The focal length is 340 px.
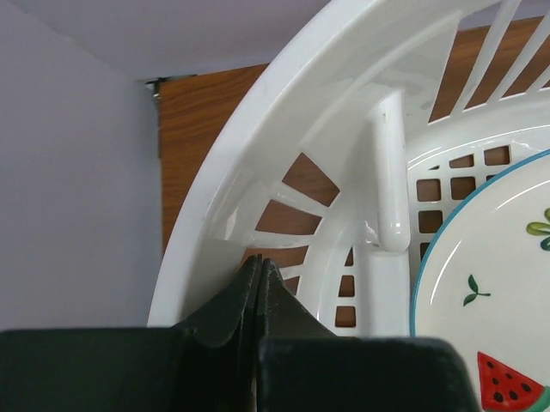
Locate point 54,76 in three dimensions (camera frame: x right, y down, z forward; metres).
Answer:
(-0.159, -0.093, 0.232)

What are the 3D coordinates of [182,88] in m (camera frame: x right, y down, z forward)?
(-0.084, -0.103, 0.286)

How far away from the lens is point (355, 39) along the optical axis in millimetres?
86

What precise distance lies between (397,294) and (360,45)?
0.119m

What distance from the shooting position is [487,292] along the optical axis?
0.185m

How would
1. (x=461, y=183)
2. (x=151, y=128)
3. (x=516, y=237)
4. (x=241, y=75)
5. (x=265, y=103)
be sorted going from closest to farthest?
(x=265, y=103), (x=516, y=237), (x=461, y=183), (x=241, y=75), (x=151, y=128)

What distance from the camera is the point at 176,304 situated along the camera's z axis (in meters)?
0.092

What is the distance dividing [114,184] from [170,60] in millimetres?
112

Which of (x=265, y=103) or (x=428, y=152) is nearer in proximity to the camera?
(x=265, y=103)

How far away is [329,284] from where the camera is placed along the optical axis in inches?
8.10

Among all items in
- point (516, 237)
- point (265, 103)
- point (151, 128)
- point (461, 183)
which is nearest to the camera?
point (265, 103)

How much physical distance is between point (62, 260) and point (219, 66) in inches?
7.39

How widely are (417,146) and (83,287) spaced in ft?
0.797

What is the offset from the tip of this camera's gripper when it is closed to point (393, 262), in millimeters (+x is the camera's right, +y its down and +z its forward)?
(63, 2, 14)

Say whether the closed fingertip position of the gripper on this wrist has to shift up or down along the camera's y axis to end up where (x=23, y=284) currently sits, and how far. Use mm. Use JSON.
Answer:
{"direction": "down", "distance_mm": 20}

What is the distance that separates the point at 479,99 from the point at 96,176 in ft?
0.900

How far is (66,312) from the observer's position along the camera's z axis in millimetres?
222

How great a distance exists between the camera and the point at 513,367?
0.585ft

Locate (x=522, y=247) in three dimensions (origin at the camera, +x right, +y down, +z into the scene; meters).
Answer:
(0.132, 0.021, 0.181)

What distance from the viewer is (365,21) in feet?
0.268

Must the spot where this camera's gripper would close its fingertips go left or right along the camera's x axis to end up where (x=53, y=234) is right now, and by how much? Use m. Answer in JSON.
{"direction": "left", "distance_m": 0.140}

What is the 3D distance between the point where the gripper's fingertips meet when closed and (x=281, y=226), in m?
0.101

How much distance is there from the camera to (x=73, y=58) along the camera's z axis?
9.81 inches

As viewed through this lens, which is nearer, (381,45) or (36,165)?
(381,45)

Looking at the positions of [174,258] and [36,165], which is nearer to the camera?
[174,258]

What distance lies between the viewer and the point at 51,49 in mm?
232

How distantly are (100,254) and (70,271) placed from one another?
0.027 metres
